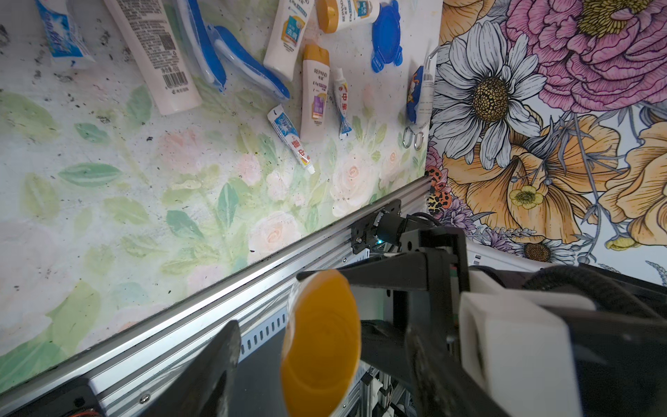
fingertips to the tube at (279, 119) ... 10.7 inches
fingertips to the white bottle at (140, 18) ... 9.9 inches
fingertips to the yellow-orange cap at (327, 28) ... 14.2 inches
